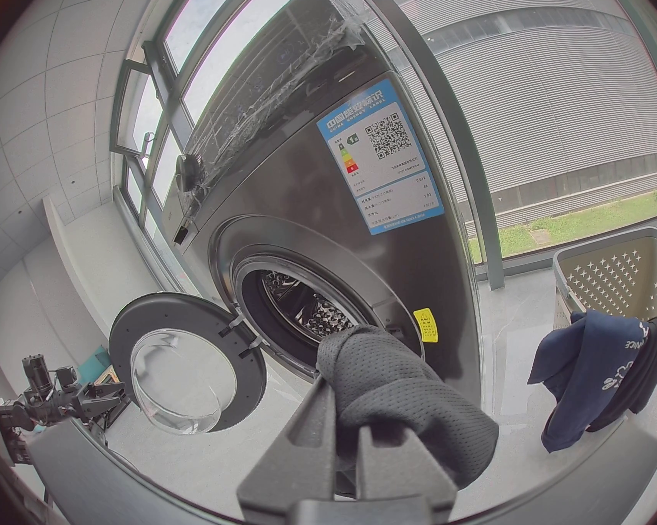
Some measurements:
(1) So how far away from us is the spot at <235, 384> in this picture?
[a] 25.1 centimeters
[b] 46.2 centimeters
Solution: [b]
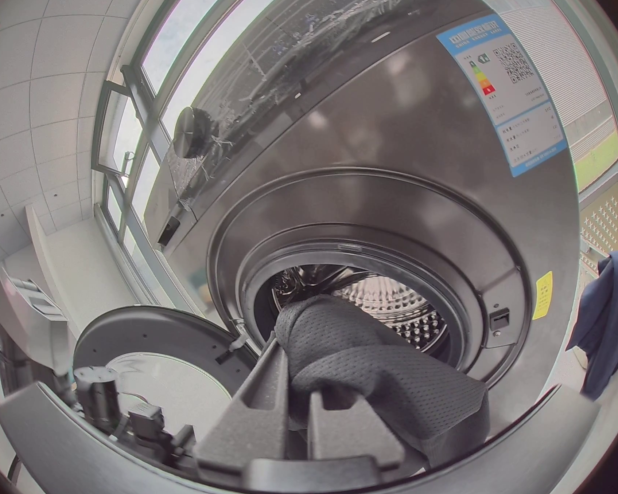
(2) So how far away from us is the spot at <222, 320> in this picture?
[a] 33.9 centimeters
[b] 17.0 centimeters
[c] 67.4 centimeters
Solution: [a]
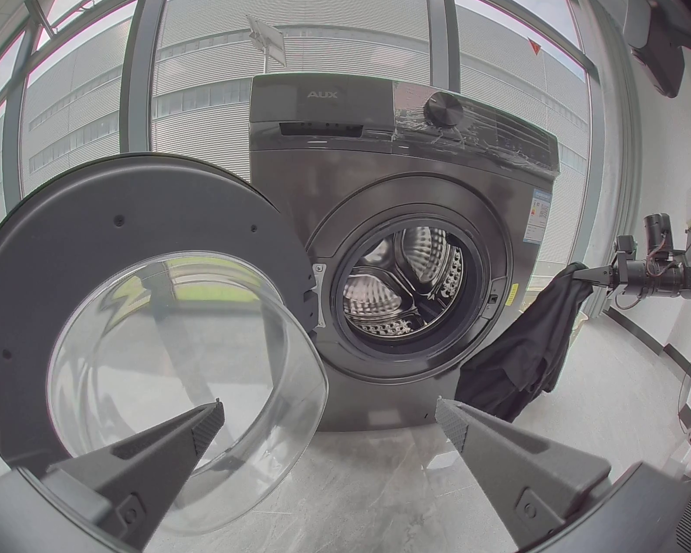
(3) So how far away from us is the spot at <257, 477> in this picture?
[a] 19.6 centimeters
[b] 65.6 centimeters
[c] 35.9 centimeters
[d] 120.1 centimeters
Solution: [a]
